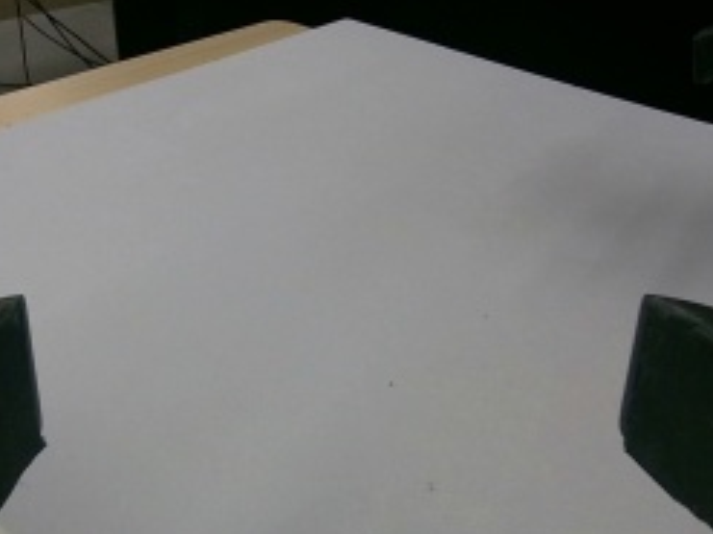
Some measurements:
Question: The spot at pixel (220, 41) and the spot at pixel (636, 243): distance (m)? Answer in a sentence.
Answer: In the real scene, the spot at pixel (220, 41) and the spot at pixel (636, 243) are separated by 0.458 meters, point to point.

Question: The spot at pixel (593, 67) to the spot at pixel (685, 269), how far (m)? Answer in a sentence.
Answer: A straight line from the spot at pixel (593, 67) to the spot at pixel (685, 269) would be 0.835 meters long.

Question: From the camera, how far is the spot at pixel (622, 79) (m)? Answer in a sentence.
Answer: The estimated depth of the spot at pixel (622, 79) from the camera is 1.098 meters.

